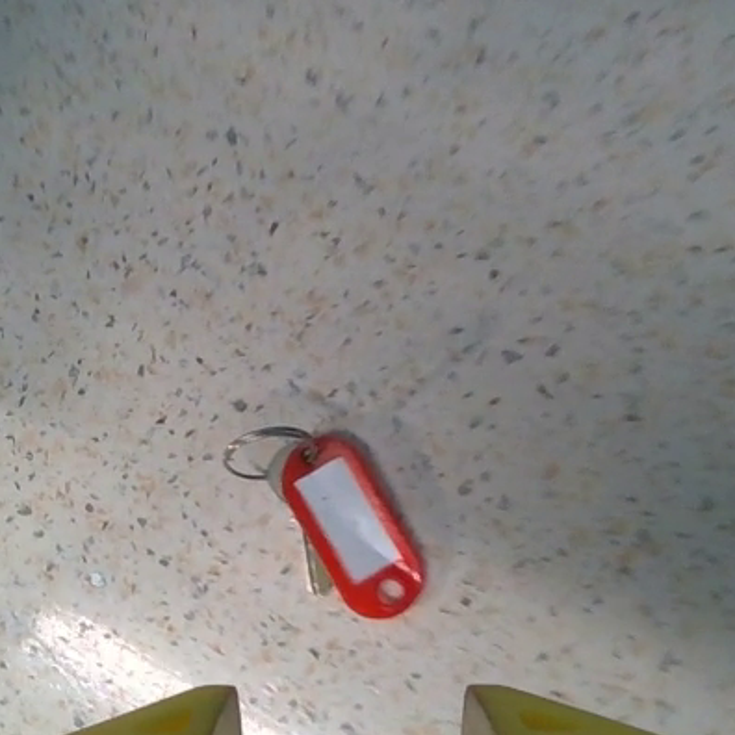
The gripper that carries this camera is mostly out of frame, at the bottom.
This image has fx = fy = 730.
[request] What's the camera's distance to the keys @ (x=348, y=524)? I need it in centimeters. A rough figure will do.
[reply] 18 centimeters
